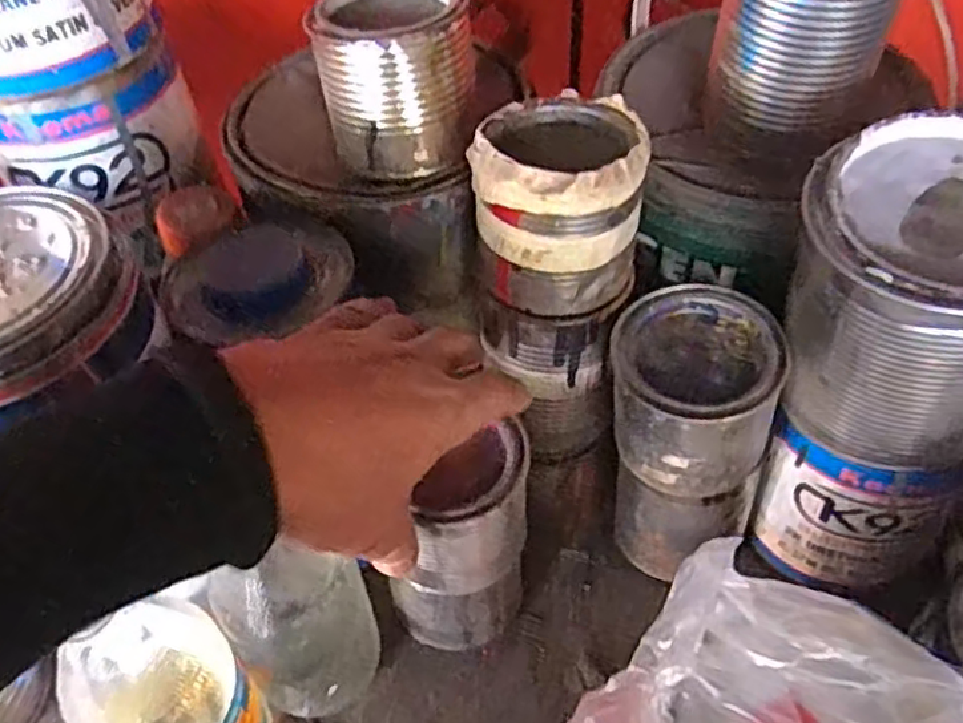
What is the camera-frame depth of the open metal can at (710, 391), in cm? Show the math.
Edges: (698, 283), (698, 499)
True span parallel to the image plane: about 10.0 cm
Span in the image = 499 - 283 = 216 px
Focal length: about 840 px
Depth = focal length * true span / span in the image = 840 * 10.0 / 216 = 38.9 cm
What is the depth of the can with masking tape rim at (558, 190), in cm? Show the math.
Edges: (567, 90), (567, 317)
True span parallel to the image plane: about 10.1 cm
Span in the image = 317 - 90 = 227 px
Depth = focal length * true span / span in the image = 840 * 10.1 / 227 = 37.4 cm
